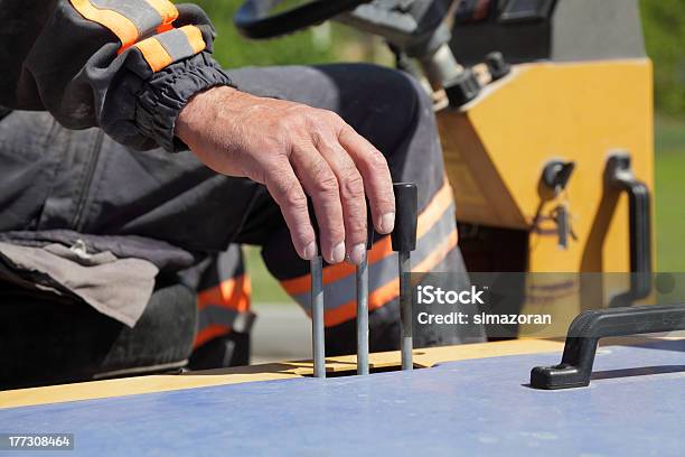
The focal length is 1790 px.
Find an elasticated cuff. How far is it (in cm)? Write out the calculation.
Position in the image: (175, 98)
Edges: (143, 134), (209, 56)
Size in pixels = √((209 − 143)² + (134 − 56)²) = 102 px
Real size ≈ 8.2 cm
Distance = focal length × real size / size in pixels = 1790 × 8.2 / 102 = 143.9 cm
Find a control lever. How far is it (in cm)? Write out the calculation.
Position in the image: (404, 259)
Edges: (404, 183), (406, 369)
Size in pixels = √((406 − 404)² + (369 − 183)²) = 186 px
Real size ≈ 14.0 cm
Distance = focal length × real size / size in pixels = 1790 × 14.0 / 186 = 134.7 cm
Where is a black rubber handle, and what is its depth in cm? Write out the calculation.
Position in the image: (635, 222)
Edges: (623, 154), (646, 296)
Size in pixels = √((646 − 623)² + (296 − 154)²) = 144 px
Real size ≈ 15.0 cm
Distance = focal length × real size / size in pixels = 1790 × 15.0 / 144 = 186.5 cm
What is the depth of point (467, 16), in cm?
205.2
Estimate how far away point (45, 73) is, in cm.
148.9
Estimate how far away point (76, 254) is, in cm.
158.4
